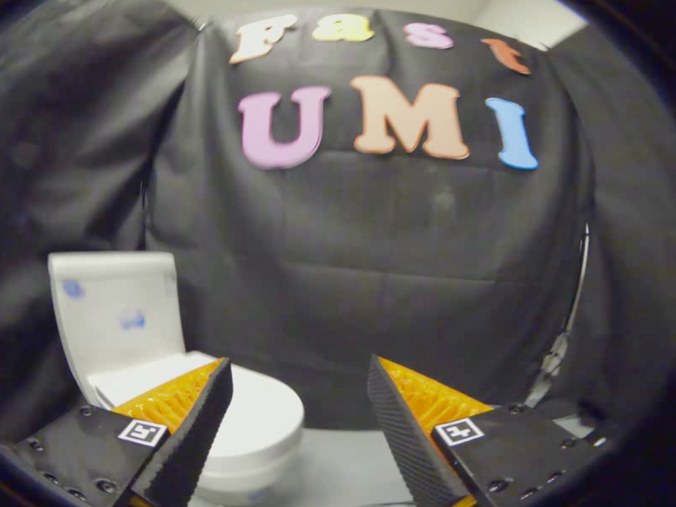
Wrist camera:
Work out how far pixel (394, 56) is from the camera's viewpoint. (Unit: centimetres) 72.1 cm
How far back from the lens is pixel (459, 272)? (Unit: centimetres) 77.5 cm
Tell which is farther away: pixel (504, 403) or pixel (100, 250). pixel (504, 403)
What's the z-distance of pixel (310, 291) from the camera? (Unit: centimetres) 81.1 cm
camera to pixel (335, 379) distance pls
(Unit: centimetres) 83.4 cm
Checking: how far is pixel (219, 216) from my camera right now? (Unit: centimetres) 82.7 cm
